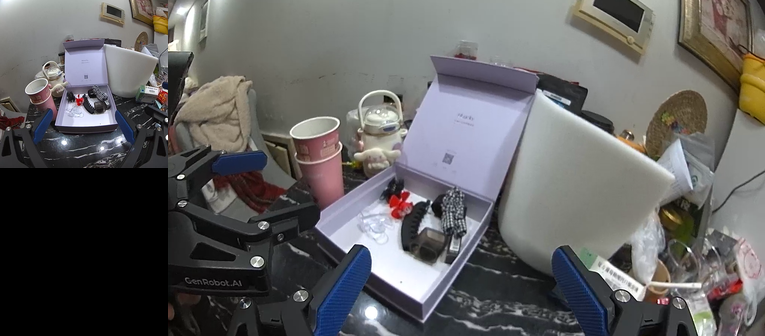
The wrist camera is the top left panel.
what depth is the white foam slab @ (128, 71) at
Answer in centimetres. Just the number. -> 31.8
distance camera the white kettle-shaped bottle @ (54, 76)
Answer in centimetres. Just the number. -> 36.0
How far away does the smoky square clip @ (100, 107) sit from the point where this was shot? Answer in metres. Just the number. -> 0.320
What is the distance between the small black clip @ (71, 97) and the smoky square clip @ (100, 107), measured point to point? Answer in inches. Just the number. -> 6.1
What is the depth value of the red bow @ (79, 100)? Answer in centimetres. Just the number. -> 36.7
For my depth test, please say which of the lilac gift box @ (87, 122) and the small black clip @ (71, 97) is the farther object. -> small black clip
